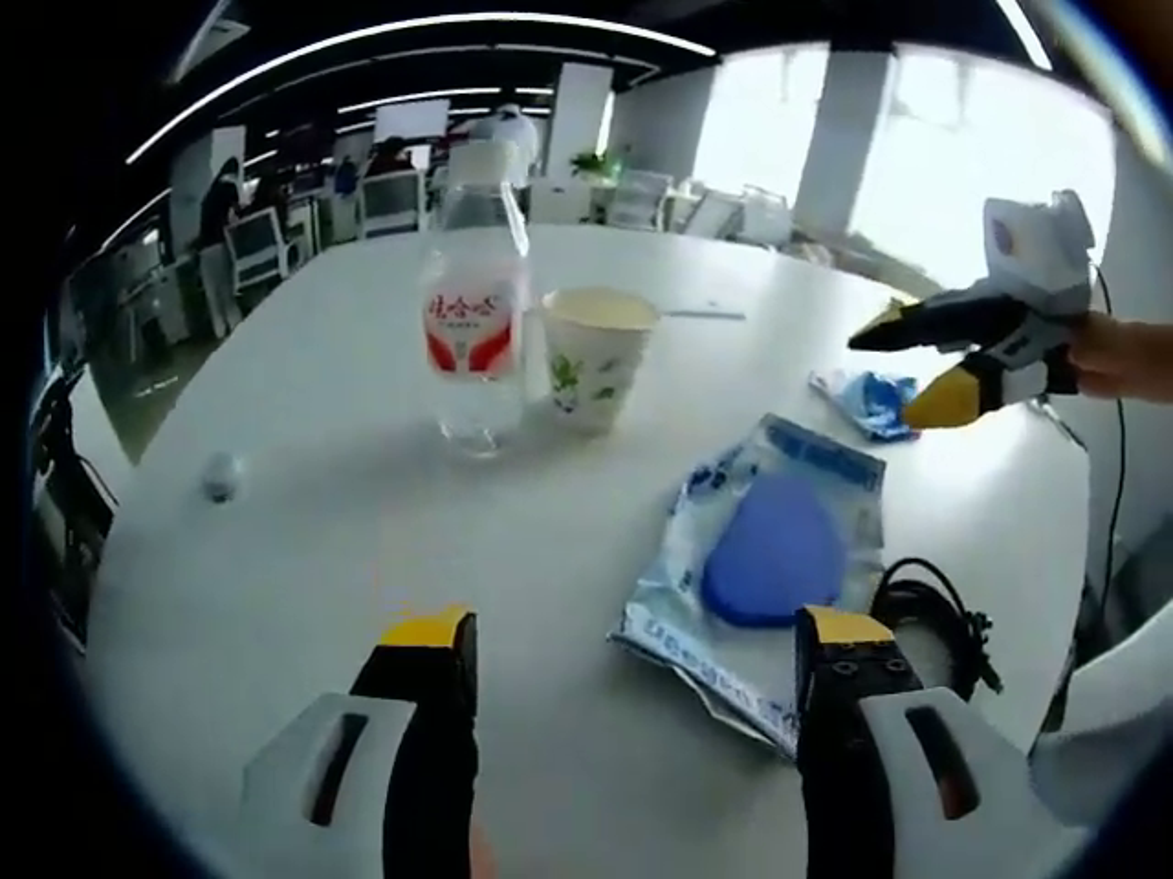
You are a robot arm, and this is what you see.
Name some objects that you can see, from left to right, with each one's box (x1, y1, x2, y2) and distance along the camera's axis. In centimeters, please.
1. white office chair: [359, 170, 427, 238], 169.5 cm
2. clear plastic bottle: [422, 141, 528, 456], 15.0 cm
3. white office chair: [530, 179, 592, 225], 255.6 cm
4. paper cup: [541, 288, 660, 432], 20.5 cm
5. green potted plant: [570, 150, 618, 179], 274.3 cm
6. white office chair: [607, 170, 673, 231], 267.0 cm
7. blue and white packet: [608, 416, 885, 758], 14.8 cm
8. white office chair: [682, 189, 742, 240], 144.8 cm
9. blue plastic object: [700, 474, 847, 628], 19.2 cm
10. white office chair: [733, 187, 794, 249], 191.2 cm
11. blue and white packet: [808, 370, 918, 443], 34.5 cm

